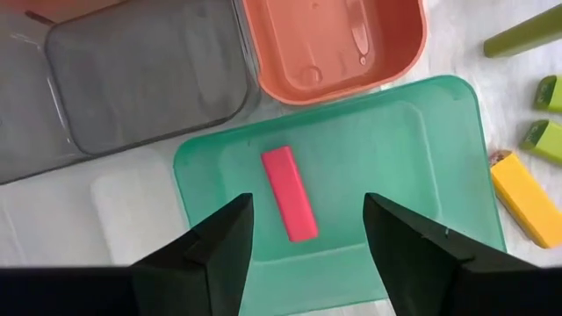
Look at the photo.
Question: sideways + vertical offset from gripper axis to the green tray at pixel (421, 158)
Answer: 4.1 inches right; 1.0 inches down

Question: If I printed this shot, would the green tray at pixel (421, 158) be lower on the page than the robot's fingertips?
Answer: no

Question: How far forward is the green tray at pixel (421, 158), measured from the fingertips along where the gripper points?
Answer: 4.9 inches

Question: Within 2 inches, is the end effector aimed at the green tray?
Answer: no

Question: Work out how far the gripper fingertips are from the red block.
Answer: 4.8 inches

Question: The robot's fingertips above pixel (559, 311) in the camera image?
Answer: yes

